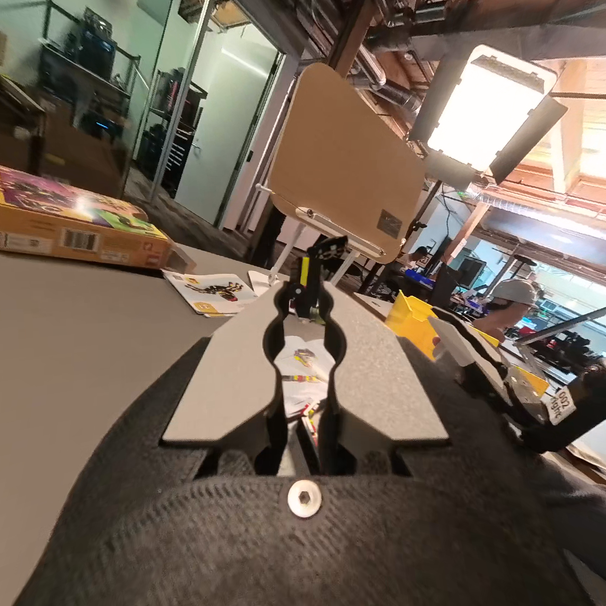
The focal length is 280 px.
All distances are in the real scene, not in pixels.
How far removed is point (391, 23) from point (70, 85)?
4.300 meters

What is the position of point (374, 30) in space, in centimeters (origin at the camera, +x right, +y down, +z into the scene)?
(75.9, -285.2, 298.2)

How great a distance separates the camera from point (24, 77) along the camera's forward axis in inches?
148.62

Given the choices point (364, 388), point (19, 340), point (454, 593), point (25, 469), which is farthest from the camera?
point (19, 340)

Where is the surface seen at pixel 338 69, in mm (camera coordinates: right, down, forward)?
(337, -2197, 2680)

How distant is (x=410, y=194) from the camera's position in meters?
0.604

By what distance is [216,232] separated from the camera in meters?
3.918

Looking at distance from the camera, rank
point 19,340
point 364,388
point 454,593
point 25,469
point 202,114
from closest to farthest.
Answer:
1. point 454,593
2. point 364,388
3. point 25,469
4. point 19,340
5. point 202,114

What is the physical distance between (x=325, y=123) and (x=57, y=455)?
516 mm

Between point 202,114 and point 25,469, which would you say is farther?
point 202,114

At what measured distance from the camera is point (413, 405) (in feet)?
0.231

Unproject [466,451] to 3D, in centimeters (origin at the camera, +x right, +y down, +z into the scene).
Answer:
(3.7, 3.4, 6.0)

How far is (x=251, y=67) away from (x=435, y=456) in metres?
4.960

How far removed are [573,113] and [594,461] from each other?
4718 mm

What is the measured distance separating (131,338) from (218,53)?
5.246 metres

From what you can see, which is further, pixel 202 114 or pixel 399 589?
pixel 202 114

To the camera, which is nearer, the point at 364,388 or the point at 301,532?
the point at 301,532

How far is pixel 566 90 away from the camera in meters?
2.993

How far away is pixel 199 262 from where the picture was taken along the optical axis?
1.647 ft

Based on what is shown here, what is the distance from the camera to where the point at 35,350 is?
191 millimetres

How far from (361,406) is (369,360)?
0.71 inches

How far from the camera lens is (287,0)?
10.646 ft

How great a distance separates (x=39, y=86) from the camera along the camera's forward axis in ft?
12.826
